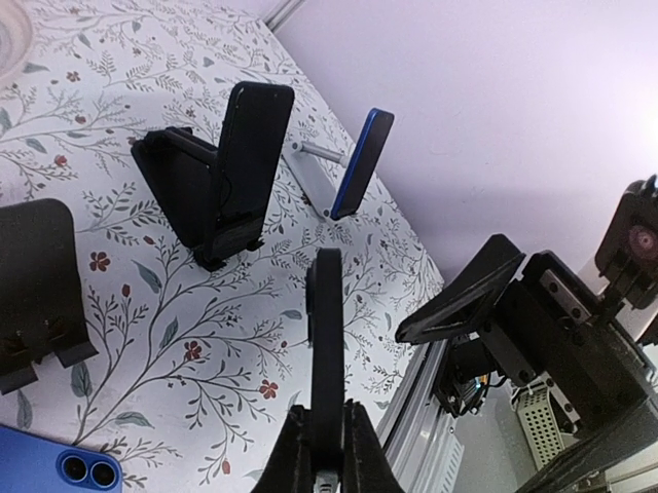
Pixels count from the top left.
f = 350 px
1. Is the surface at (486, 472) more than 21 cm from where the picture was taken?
yes
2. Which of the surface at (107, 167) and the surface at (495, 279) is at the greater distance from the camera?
the surface at (107, 167)
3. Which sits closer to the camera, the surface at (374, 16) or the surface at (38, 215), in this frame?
the surface at (38, 215)
